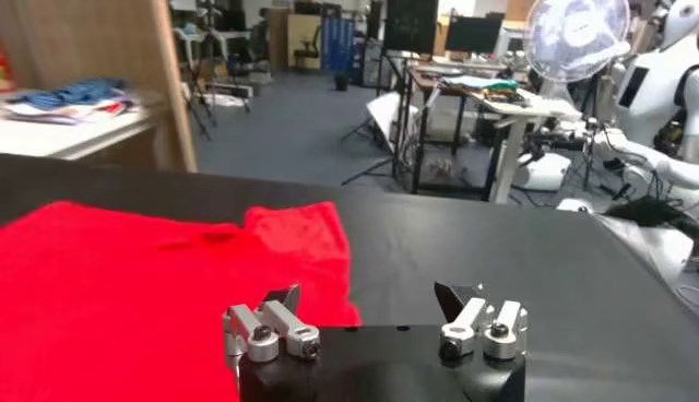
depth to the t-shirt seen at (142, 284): 40.2 centimetres
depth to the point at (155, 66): 140.6 centimetres
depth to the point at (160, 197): 61.1 centimetres
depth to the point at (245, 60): 582.5 centimetres
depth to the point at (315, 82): 627.1 centimetres
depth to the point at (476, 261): 49.5 centimetres
